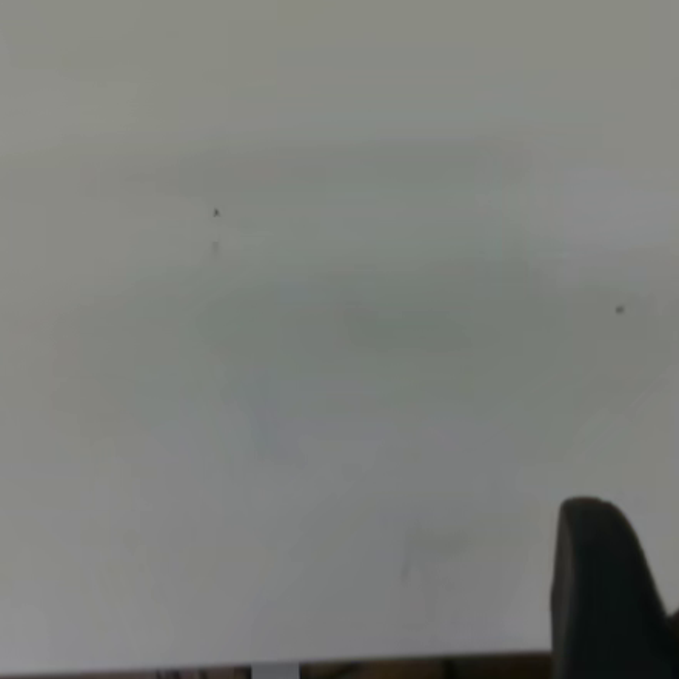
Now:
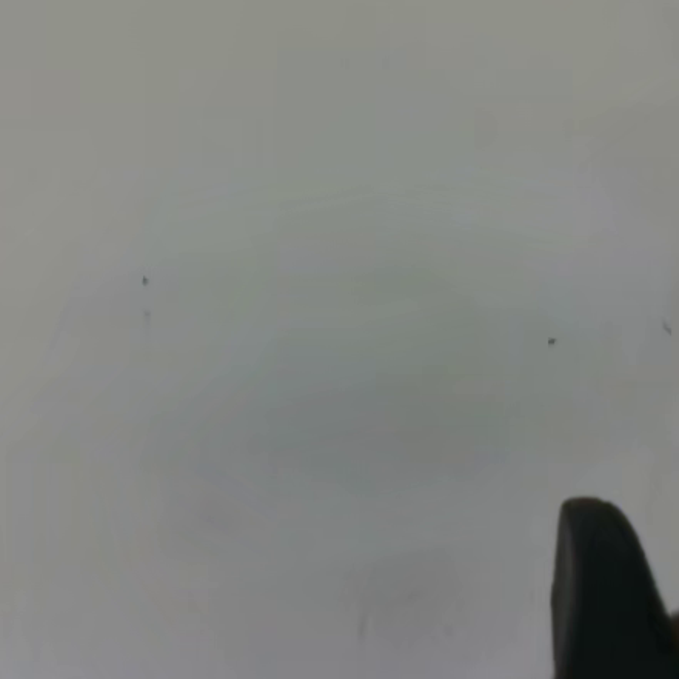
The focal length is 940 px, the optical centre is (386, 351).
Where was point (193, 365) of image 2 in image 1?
[255, 307]
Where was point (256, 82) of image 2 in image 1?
[337, 16]
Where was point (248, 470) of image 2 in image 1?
[303, 416]
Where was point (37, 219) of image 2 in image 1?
[111, 144]
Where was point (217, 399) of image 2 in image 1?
[277, 343]
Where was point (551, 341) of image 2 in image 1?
[618, 308]
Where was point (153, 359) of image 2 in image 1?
[217, 297]
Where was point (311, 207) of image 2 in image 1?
[384, 154]
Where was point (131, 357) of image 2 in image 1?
[196, 294]
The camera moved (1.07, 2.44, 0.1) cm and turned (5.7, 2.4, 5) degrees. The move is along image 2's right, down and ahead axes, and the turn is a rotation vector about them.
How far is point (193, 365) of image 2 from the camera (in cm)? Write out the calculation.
Match in image 1: (255, 307)
Lens distortion: small
Corrected for the turn = (255, 307) rotated by (-5.7, -2.4, -5) degrees = (215, 414)
Disparity in y = 414 − 365 = 49 px
Pixels from centre = 414 − 351 = 63 px
Depth = (focal length × move down − pixels from centre × move ahead) ÷ disparity = (940 × 2.44 − 63 × 0.1) ÷ 49 = (2293.6 − 6.3) ÷ 49 = 2287.3 ÷ 49 = 46.7 cm
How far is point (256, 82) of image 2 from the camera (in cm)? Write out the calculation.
Match in image 1: (337, 16)
Lens distortion: small
Corrected for the turn = (337, 16) rotated by (-5.7, -2.4, -5) degrees = (275, 124)
Disparity in y = 124 − 82 = 42 px
Pixels from centre = 124 − 351 = -227 px
Depth = (focal length × move down − pixels from centre × move ahead) ÷ disparity = (940 × 2.44 − (-227) × 0.1) ÷ 42 = (2293.6 − (-22.7)) ÷ 42 = 2316.3 ÷ 42 = 55.2 cm
